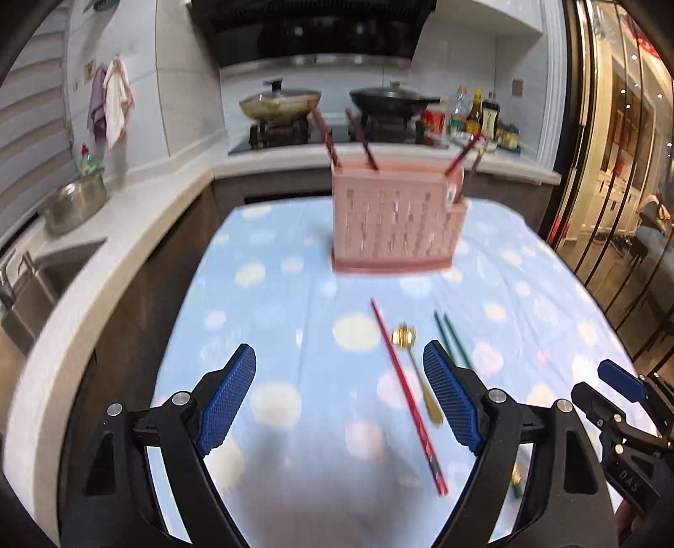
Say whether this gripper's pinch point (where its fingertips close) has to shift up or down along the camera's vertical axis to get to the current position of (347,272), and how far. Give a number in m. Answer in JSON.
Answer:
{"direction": "up", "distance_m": 0.036}

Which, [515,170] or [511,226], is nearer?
[511,226]

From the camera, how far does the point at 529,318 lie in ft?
0.948

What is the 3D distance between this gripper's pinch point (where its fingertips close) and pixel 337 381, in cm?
13.0

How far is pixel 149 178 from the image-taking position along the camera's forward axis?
0.636 metres

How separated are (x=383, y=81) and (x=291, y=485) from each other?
4.591 feet

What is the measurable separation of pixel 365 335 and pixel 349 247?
118 millimetres

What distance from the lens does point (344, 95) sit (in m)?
1.026

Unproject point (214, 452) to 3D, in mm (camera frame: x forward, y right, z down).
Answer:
(175, -112, 162)

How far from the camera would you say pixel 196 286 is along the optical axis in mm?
343

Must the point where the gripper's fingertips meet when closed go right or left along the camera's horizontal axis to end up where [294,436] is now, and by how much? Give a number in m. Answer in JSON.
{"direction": "left", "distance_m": 0.038}

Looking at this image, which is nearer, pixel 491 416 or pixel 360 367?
pixel 491 416

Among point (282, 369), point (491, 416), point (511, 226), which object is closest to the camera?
point (491, 416)

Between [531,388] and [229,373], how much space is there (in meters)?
0.304

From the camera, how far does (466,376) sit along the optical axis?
8.1cm

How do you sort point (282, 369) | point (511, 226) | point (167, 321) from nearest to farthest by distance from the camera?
point (282, 369) → point (167, 321) → point (511, 226)

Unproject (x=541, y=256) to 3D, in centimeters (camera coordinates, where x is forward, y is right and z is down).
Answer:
(40.2, 40.9, -3.6)

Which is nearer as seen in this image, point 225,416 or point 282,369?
point 225,416

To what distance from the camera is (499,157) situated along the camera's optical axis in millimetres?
779

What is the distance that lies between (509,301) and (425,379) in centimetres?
19.0

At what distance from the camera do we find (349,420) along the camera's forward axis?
20.8cm

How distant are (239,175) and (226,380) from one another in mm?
738

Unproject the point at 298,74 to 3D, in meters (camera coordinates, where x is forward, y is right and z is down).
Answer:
(0.937, -0.180, -0.927)

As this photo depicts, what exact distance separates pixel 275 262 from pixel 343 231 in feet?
0.400

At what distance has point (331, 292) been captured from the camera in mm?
335

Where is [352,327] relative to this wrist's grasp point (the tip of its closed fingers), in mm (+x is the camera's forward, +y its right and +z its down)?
(162, 18, 26)

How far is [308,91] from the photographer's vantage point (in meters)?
0.797
